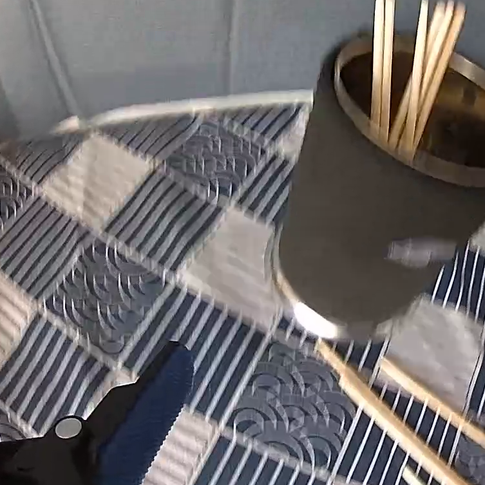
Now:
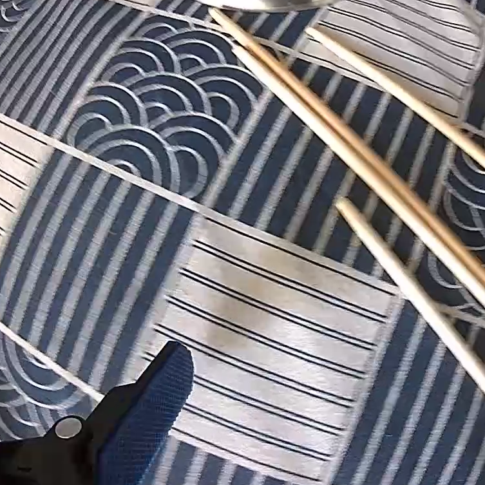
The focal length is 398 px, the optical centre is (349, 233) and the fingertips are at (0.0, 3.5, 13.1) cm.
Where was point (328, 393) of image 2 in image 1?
out of view
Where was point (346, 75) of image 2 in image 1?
[403, 392]
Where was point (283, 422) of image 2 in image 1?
out of view
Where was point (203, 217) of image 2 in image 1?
[330, 484]
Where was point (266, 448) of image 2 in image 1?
out of view
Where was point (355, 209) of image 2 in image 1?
[410, 472]
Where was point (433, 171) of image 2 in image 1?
[449, 447]
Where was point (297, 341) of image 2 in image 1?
out of view
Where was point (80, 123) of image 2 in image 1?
[238, 420]
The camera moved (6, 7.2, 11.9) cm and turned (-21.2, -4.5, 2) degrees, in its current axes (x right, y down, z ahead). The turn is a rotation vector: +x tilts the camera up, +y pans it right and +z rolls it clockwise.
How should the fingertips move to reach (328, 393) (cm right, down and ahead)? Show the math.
In image 1: out of view, so can't triangulate
Depth by eye ≈ 12.2 cm
Right of the camera ≈ -0.7 cm
Down from the camera ≈ 5.2 cm
From the fingertips = (right, down, depth) - fingertips = (-0.7, 5.2, 12.2) - (0.0, 3.5, 13.1) = (-0.7, 1.7, -0.9) cm
Would closing now pinch that exact spot? maybe
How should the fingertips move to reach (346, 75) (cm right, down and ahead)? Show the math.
In image 1: (403, 392)
Lens distortion: too large to triangulate
Depth by eye ≈ 15.0 cm
Right of the camera ≈ -0.1 cm
Down from the camera ≈ -6.3 cm
From the fingertips = (right, down, depth) - fingertips = (-0.1, -6.3, 15.0) - (0.0, 3.5, 13.1) = (-0.1, -9.8, 1.9) cm
Would closing now pinch that exact spot? no
